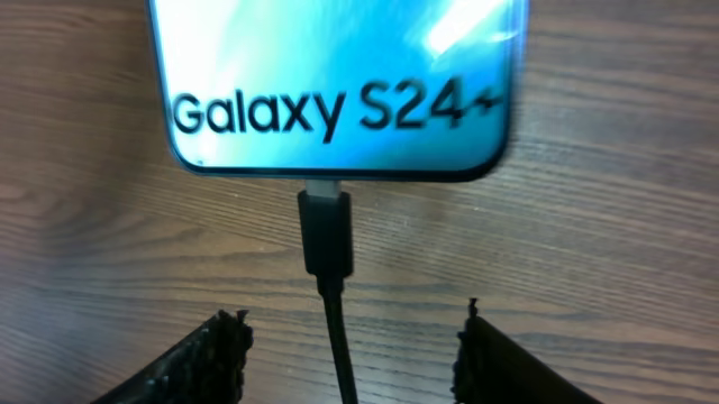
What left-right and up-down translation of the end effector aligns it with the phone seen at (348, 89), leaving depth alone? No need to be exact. Left: 0 cm, up: 6 cm.
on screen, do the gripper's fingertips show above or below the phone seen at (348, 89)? Below.
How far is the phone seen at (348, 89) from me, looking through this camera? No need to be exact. 7 cm.
